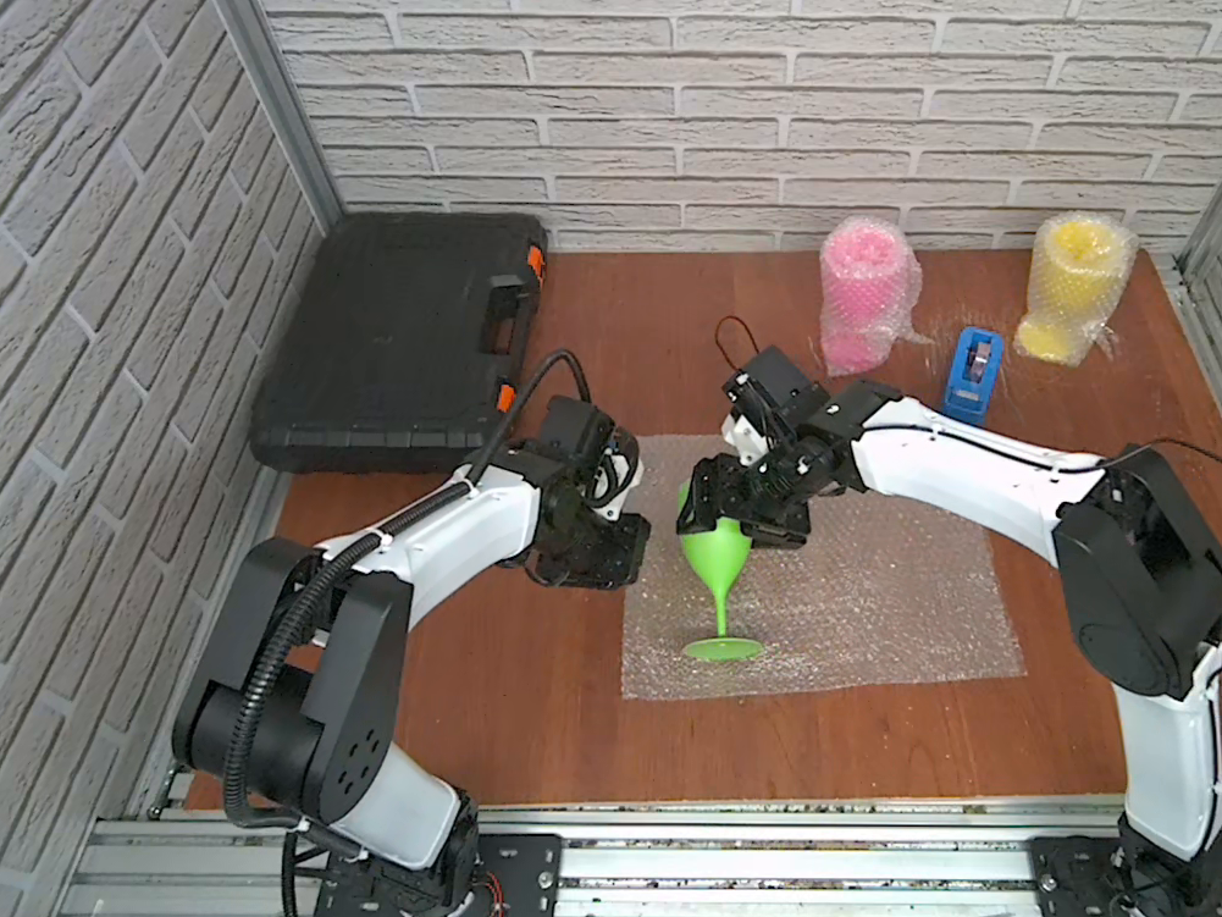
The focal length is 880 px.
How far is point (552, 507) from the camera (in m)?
0.675
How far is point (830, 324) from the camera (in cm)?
107.3
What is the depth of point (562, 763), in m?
0.819
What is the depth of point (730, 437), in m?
0.886
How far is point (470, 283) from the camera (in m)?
1.088
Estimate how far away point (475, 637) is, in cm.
89.3
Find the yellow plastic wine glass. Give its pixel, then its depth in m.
(1072, 282), 0.992 m
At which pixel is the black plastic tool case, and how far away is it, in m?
(397, 348), 1.030 m
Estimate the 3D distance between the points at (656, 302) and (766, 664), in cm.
49.4
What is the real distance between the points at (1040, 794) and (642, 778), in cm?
36.7
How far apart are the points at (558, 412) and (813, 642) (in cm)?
35.7
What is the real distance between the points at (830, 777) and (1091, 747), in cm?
25.0
